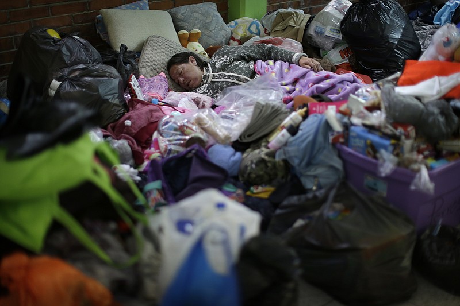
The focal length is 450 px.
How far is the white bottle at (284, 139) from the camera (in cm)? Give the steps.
Opposite edges: (271, 149), (297, 125)
Real size: about 17.4 cm
Apparent size = sqrt((297 - 271)^2 + (149 - 125)^2) = 35 px
Depth = focal length * real size / apparent size = 450 * 17.4 / 35 = 223.7 cm
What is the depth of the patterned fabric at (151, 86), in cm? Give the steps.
Opposite edges: (139, 85), (168, 85)
Real size: about 20.4 cm
Apparent size = 168 - 139 = 29 px
Depth = focal length * real size / apparent size = 450 * 20.4 / 29 = 316.6 cm
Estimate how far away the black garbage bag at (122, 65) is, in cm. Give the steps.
Opposite edges: (101, 51), (127, 85)
Real size: about 31.0 cm
Apparent size = sqrt((127 - 101)^2 + (85 - 51)^2) = 43 px
Depth = focal length * real size / apparent size = 450 * 31.0 / 43 = 324.4 cm
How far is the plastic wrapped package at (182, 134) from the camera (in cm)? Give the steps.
Opposite edges: (158, 148), (208, 137)
Real size: about 27.6 cm
Apparent size = sqrt((208 - 158)^2 + (148 - 137)^2) = 51 px
Depth = focal length * real size / apparent size = 450 * 27.6 / 51 = 243.5 cm
